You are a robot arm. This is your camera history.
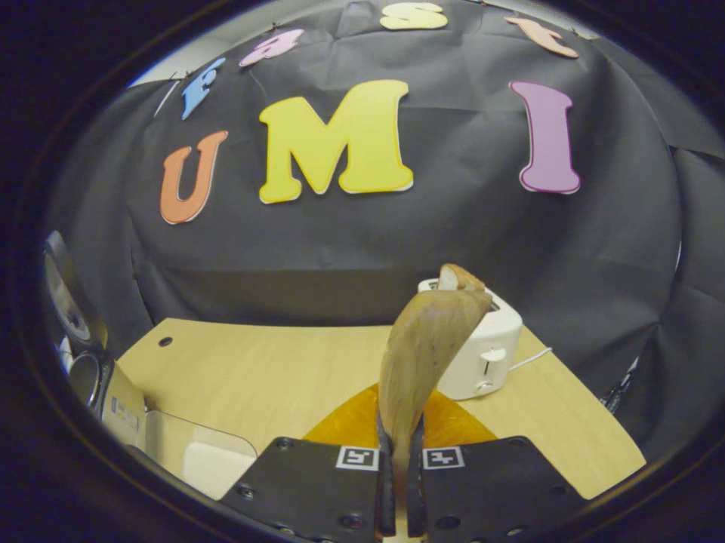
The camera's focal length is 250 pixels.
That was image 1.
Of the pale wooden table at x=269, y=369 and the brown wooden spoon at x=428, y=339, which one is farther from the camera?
The pale wooden table.
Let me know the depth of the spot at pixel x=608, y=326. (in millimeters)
Approx. 387 millimeters.
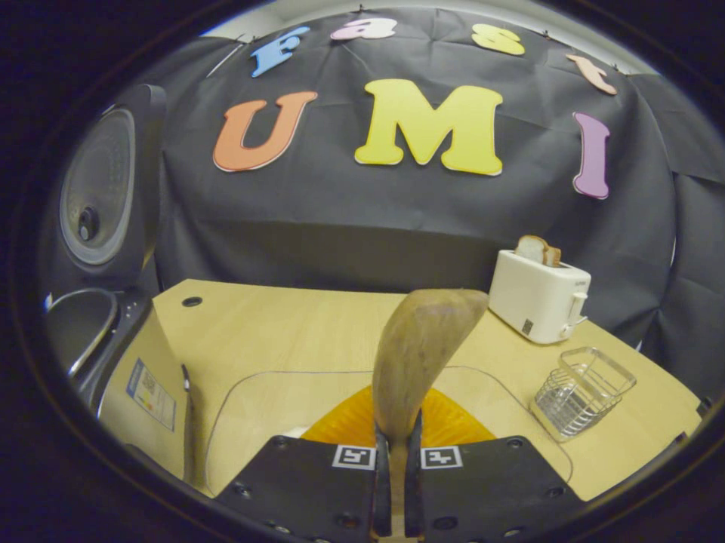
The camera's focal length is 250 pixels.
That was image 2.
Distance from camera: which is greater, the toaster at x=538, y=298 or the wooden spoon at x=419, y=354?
The toaster.
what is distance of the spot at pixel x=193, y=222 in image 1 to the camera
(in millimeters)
Approx. 589 millimeters.
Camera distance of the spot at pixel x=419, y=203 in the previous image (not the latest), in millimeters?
Approx. 467 millimeters.
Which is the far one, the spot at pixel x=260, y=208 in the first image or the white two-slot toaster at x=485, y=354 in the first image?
The spot at pixel x=260, y=208 in the first image.
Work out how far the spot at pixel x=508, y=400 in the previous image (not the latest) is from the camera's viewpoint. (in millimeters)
Approx. 285 millimeters.
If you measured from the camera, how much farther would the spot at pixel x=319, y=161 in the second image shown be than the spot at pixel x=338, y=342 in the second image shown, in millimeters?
Approx. 182 millimeters.
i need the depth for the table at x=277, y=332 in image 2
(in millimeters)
Approx. 410 millimeters.
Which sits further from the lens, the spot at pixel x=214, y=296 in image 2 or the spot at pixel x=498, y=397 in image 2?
The spot at pixel x=214, y=296 in image 2.
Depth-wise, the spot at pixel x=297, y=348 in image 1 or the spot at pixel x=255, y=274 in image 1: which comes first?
The spot at pixel x=297, y=348 in image 1.
